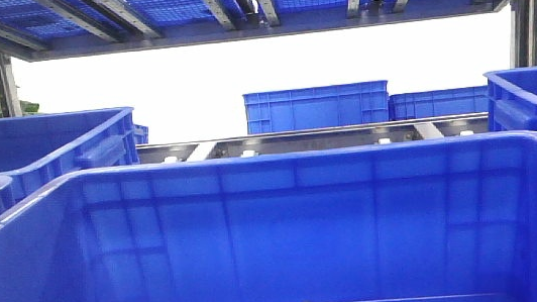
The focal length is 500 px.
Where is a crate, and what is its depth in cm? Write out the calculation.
Position in the image: (349, 104)
Edge pixels: (246, 114), (388, 100)
Apparent size = √((388 - 246)² + (114 - 100)²) = 143 px
Actual size ≈ 42.2 cm
Distance from the camera = focal length × actual size / apparent size = 500 × 42.2 / 143 = 147.6 cm
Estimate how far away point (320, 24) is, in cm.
204.1
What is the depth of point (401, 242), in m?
0.468
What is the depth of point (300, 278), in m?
0.487
